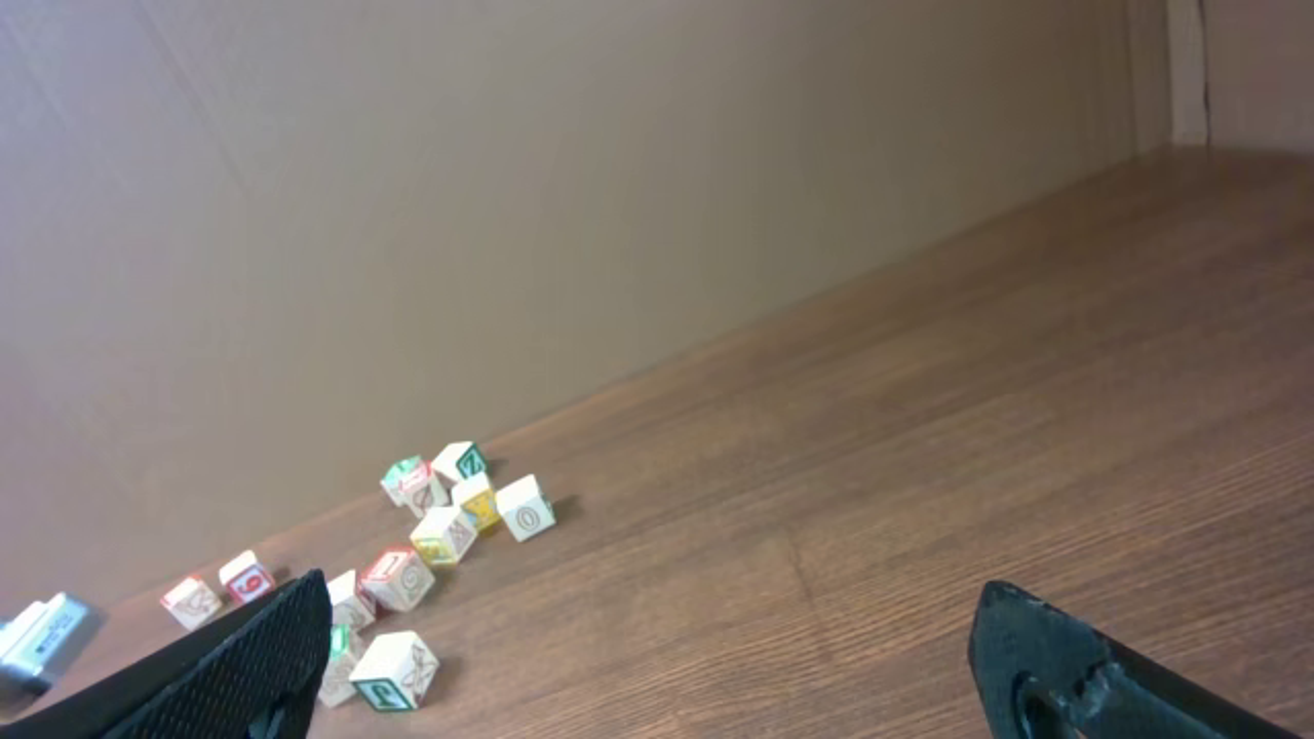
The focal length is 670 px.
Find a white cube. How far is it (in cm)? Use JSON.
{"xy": [395, 674], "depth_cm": 35.6}
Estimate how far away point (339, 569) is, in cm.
54.2
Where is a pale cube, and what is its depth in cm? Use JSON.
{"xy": [399, 577], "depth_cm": 44.6}
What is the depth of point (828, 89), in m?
0.561
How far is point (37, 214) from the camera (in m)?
0.536
